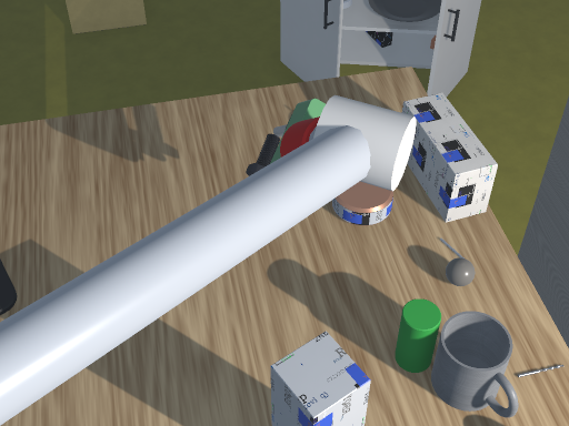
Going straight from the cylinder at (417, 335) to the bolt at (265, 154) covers 32.1 centimeters.
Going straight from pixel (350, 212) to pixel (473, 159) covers 18.0 centimeters.
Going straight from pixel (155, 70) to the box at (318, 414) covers 230.5 centimeters.
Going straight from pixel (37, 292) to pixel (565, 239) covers 107.4 centimeters.
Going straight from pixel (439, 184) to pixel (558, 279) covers 71.2 centimeters.
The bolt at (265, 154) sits 106.5 centimeters from the camera.
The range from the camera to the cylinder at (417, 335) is 90.2 centimeters.
